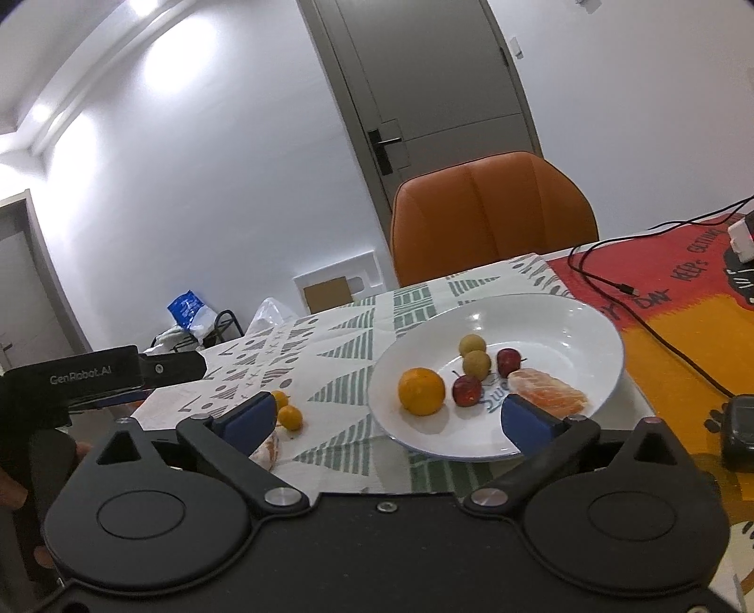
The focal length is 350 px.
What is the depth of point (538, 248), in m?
0.761
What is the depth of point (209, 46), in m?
1.353
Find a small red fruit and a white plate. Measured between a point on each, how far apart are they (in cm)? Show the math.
Small red fruit: at (467, 388), depth ~ 26.6 cm
White plate: at (564, 337), depth ~ 28.1 cm
Offset across the image ~ 10.0 cm
Depth offset = 28.1 - 26.6 = 1.5 cm
Straight-line distance = sqrt(offset across the image**2 + depth offset**2) = sqrt(10.0**2 + 1.5**2) = 10.1 cm
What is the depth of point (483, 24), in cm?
126.2
